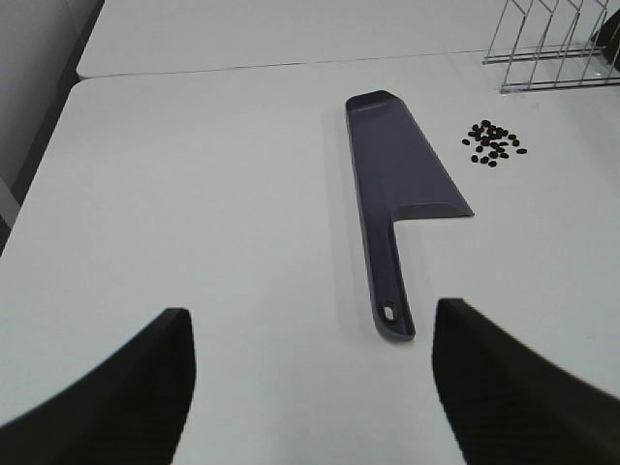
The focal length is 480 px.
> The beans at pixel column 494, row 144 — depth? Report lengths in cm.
52.9 cm
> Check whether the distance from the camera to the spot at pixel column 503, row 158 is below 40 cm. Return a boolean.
false
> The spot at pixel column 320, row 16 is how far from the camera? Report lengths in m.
0.726 m
